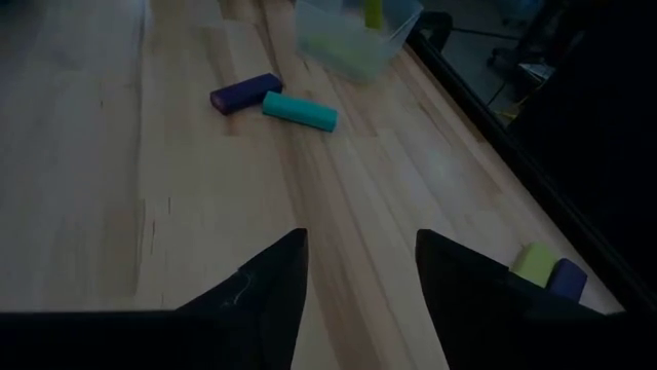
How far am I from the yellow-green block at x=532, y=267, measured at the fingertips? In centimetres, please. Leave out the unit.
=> 23.8
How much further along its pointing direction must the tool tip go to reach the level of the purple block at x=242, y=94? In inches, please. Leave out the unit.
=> 9.6
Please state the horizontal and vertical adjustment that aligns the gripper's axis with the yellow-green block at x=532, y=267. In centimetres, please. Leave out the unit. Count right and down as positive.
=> (16.0, 10.6)
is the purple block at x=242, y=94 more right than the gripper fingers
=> Nope
